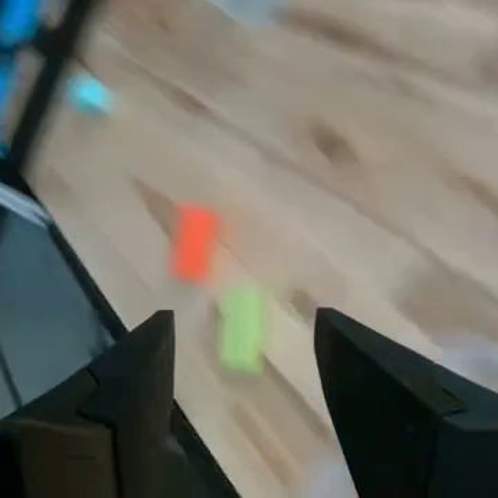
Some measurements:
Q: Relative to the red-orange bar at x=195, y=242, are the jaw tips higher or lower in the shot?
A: lower
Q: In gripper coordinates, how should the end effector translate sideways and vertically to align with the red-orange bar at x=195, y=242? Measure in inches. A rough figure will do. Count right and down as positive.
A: -1, 3
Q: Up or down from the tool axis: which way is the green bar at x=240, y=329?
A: down
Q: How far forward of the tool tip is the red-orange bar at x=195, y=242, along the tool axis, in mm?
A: 270
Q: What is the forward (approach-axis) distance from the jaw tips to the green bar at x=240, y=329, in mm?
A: 208
